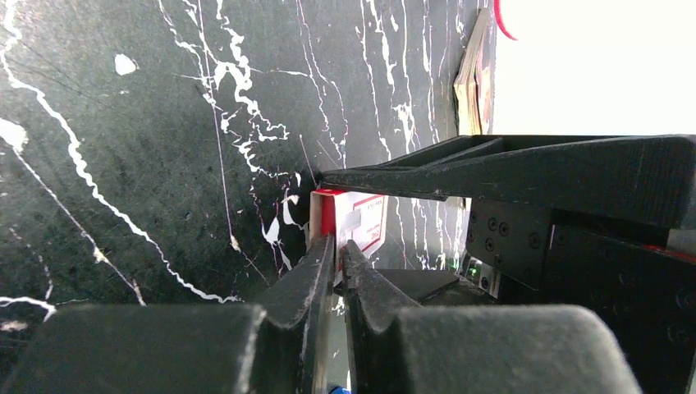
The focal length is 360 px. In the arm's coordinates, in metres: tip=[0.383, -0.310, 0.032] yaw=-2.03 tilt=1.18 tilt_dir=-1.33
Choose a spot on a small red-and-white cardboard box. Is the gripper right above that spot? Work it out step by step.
Small red-and-white cardboard box: pixel (346, 213)
Going straight down, the gripper lands at: (335, 242)
Offset right in the image ≈ 0.011 m
Offset up in the image ≈ 0.010 m
Image right, in the arm's axes = (cos(yaw), sin(yaw)) = (cos(-2.03), sin(-2.03)) = (-0.443, -0.896)
Image up, in the arm's axes = (-sin(yaw), cos(yaw)) = (0.896, -0.443)
Move = offset right · image right + offset up · image up = 0.011 · (-0.443, -0.896) + 0.010 · (0.896, -0.443) = (0.004, -0.014) m
New position = tip + move = (0.383, -0.310) + (0.004, -0.014) = (0.387, -0.324) m
Length of the move = √(0.004² + (-0.014)²) = 0.015 m
Lined up (within 0.02 m)? 0.015 < 0.02, so yes
